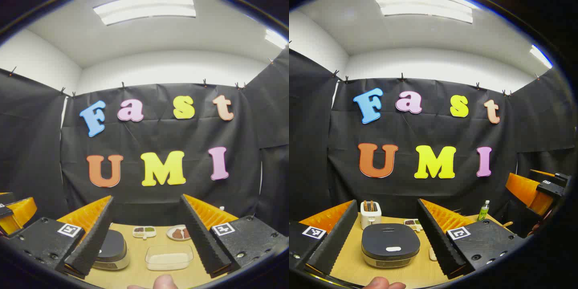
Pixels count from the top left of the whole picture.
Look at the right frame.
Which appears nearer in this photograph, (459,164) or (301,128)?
(301,128)

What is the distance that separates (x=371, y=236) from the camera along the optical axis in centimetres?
32.7

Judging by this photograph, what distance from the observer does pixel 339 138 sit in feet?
2.597

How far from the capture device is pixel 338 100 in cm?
81.6

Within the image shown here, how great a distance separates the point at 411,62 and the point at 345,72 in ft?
3.199

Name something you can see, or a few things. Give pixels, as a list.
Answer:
- rice cooker (390,245)
- counter (352,260)

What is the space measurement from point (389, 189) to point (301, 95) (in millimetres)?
1019

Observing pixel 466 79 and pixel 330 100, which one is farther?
pixel 466 79

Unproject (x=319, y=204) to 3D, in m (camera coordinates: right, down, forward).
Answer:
(-0.800, 0.533, 0.563)

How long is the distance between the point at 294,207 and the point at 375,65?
2.103m

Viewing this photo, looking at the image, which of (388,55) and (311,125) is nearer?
(311,125)

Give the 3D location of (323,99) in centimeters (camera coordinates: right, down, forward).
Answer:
(-80.7, -41.3, 65.4)

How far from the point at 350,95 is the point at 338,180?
863mm

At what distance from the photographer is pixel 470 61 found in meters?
1.651

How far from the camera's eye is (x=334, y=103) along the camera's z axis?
0.800 meters

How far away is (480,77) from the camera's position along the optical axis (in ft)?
5.117

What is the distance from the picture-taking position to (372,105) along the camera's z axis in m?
0.933

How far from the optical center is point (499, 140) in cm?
107.4
